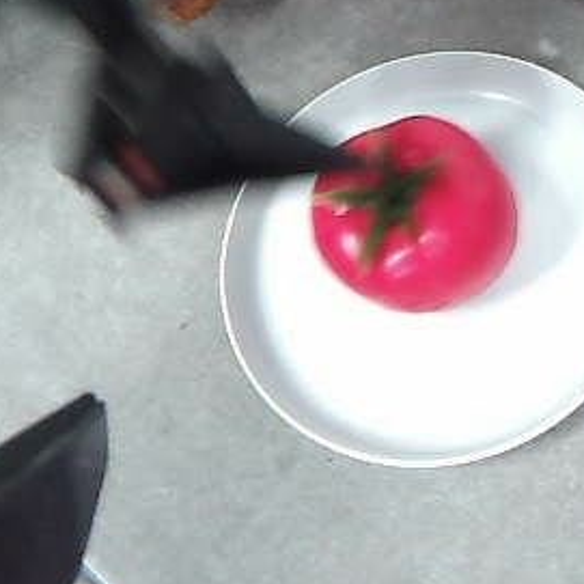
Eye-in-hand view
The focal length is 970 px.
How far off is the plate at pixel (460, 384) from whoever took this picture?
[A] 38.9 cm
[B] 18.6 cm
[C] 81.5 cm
[A] 38.9 cm

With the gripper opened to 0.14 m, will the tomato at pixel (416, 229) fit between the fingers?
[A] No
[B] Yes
[B] Yes

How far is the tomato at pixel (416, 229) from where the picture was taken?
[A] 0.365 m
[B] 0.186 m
[A] 0.365 m

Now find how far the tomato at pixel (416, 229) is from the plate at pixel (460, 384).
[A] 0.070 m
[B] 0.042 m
[A] 0.070 m

